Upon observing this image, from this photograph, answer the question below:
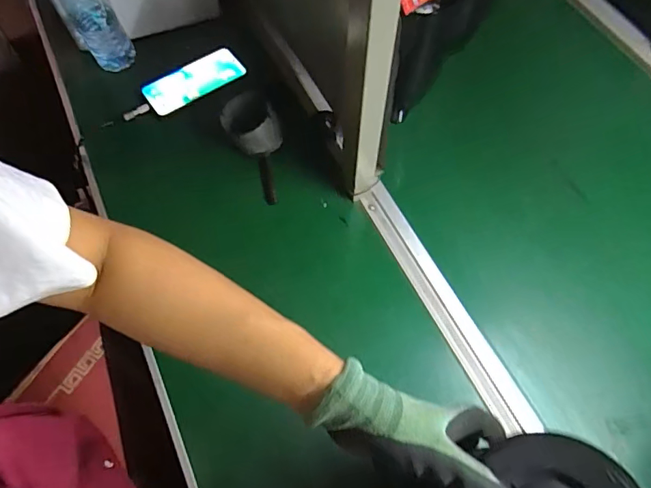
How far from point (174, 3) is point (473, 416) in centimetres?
77.6

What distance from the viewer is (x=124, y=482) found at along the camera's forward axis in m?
0.506

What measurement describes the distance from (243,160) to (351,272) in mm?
221

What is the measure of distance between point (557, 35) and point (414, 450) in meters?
0.805

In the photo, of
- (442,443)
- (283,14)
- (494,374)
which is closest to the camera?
(442,443)

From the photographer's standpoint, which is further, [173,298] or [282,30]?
[282,30]

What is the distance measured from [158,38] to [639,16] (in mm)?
829

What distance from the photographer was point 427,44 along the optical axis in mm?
716

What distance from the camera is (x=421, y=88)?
76.8 cm

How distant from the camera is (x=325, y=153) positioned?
27.98 inches

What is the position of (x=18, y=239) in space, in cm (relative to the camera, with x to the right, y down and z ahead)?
(-15.8, -0.2, 24.6)

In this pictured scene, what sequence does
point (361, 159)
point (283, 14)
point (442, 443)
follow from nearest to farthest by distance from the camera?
point (442, 443), point (361, 159), point (283, 14)

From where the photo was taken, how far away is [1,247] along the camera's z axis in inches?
9.76

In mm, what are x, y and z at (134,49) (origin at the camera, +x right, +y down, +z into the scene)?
(-323, -329, 815)

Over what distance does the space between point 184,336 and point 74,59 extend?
2.183 ft

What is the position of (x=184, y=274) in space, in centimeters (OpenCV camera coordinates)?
(-10.2, 2.2, 34.7)

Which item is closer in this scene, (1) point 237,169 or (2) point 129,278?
(2) point 129,278

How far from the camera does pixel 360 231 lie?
2.168 ft

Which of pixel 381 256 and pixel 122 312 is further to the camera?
pixel 381 256

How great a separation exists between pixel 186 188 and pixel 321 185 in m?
0.189

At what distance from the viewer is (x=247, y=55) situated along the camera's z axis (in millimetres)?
861

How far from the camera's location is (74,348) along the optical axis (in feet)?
2.067

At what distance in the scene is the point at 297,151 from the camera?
2.288 feet
